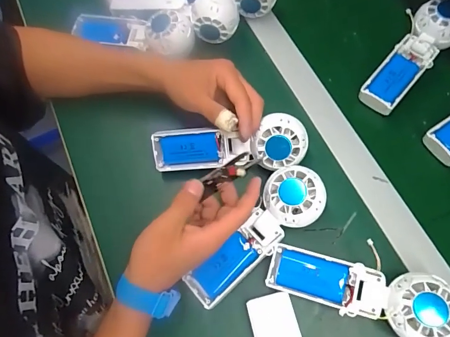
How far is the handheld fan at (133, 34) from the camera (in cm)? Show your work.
Endpoints: (77, 17), (194, 38)
Real size: about 16.3 cm
Size in the image = sqrt((194 - 77)^2 + (38 - 17)^2) = 119 px
Focal length: about 350 px
Depth = focal length * real size / size in the image = 350 * 16.3 / 119 = 47.9 cm
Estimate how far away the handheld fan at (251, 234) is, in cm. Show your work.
Endpoints: (188, 287), (319, 176)
Real size: about 17.9 cm
Size in the image = sqrt((319 - 188)^2 + (287 - 176)^2) = 172 px
Depth = focal length * real size / size in the image = 350 * 17.9 / 172 = 36.4 cm
